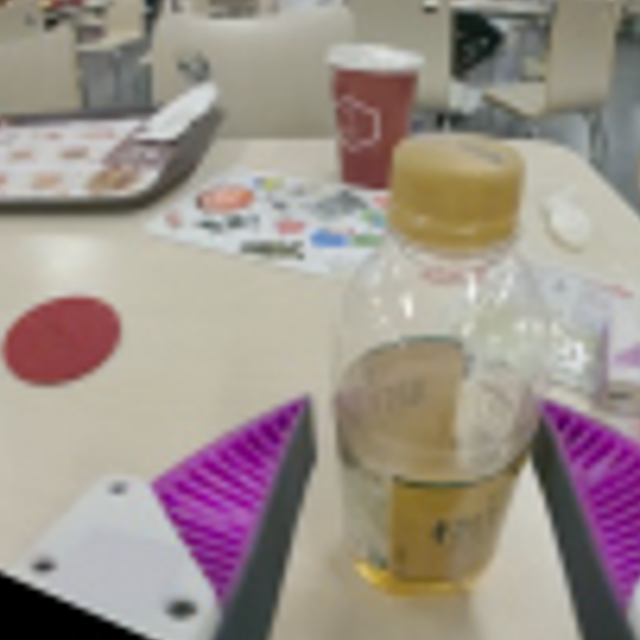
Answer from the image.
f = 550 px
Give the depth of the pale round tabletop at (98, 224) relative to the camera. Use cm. 47.1 cm, roughly.
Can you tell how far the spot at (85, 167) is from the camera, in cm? Estimated at 56.1 cm.
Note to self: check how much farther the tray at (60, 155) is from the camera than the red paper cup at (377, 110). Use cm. Estimated 13.7 cm.
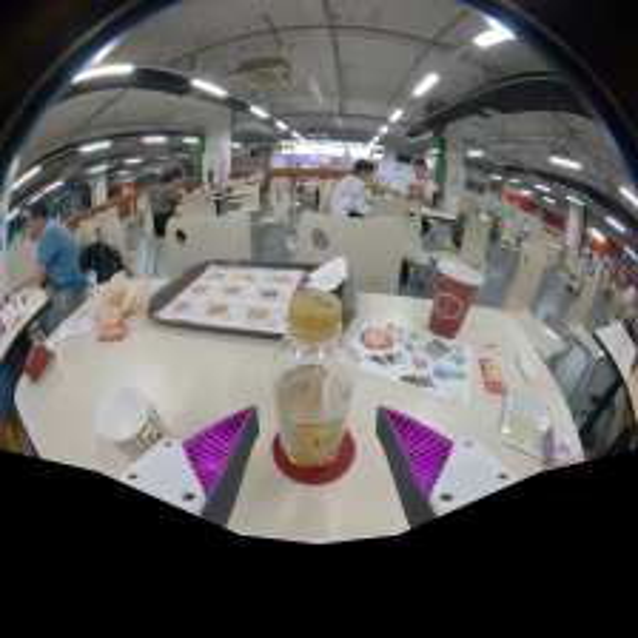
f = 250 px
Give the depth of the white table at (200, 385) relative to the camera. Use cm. 30.2 cm, roughly.
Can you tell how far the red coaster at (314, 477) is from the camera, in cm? Estimated at 21.2 cm.
